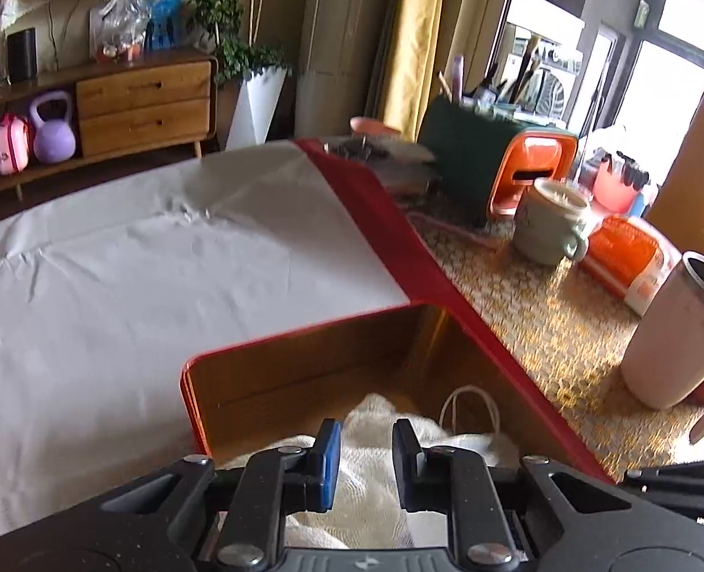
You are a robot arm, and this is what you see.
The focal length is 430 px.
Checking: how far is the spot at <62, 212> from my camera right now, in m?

Approx. 0.418 metres

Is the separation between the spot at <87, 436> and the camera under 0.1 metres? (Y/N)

N

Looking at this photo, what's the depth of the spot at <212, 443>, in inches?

Approx. 9.6 inches

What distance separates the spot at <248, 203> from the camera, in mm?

Approx. 442 millimetres

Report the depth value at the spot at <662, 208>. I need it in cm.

Approx. 80.4 centimetres

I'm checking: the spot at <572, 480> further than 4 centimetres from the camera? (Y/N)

Y

